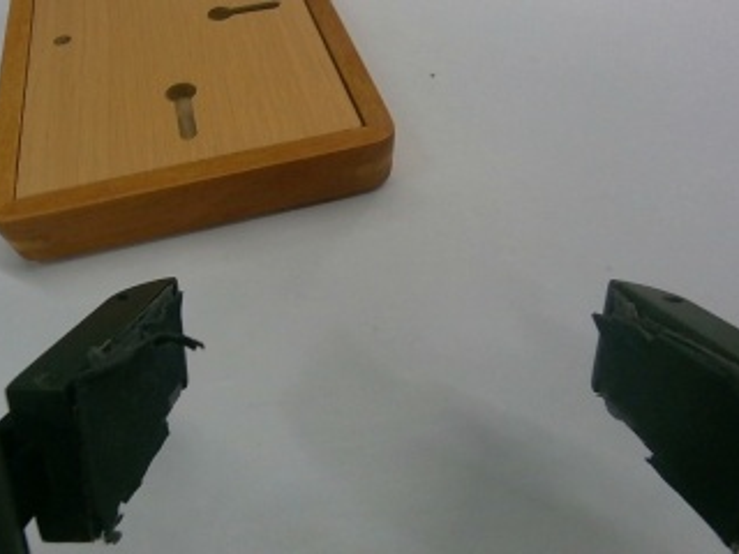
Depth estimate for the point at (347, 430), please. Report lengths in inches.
5.0 inches

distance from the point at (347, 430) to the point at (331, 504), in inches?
0.7 inches

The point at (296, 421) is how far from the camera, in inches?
5.1 inches

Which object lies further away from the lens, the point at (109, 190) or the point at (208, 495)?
the point at (109, 190)

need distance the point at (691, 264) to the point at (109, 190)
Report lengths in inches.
6.9 inches

